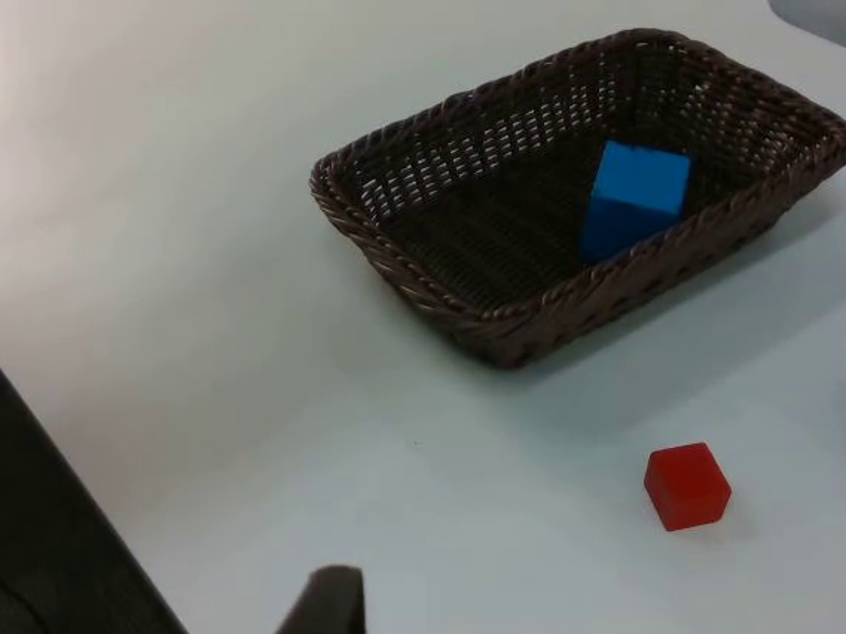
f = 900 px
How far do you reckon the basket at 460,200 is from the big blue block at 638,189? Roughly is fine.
They're about 13 cm apart.

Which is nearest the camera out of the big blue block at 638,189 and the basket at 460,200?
The nearer one is the big blue block.

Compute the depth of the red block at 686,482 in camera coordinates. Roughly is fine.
That's 43 cm.

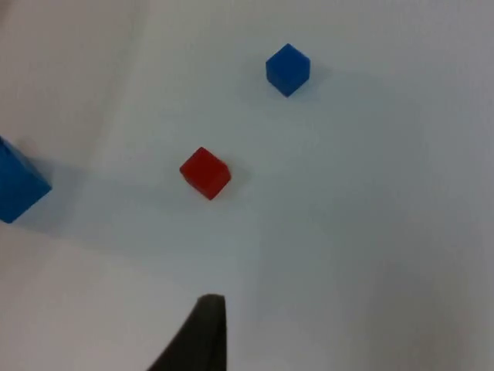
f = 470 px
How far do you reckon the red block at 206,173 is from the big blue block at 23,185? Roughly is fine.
They're about 15 cm apart.

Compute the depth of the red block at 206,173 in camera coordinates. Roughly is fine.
That's 39 cm.

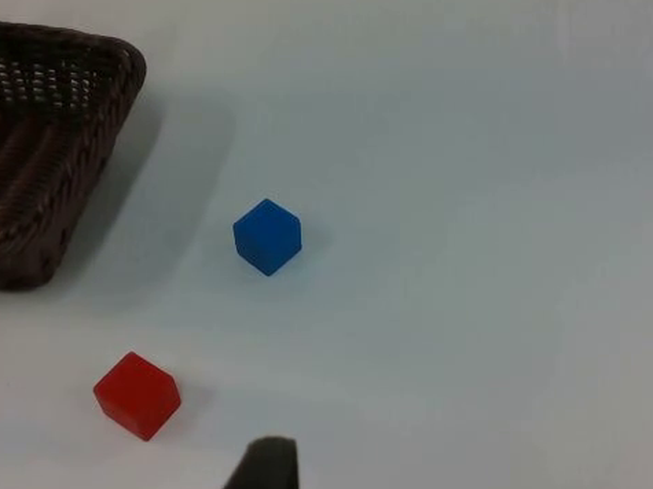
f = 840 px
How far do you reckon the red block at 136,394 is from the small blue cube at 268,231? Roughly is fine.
They're about 13 cm apart.

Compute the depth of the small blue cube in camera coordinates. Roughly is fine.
That's 49 cm.

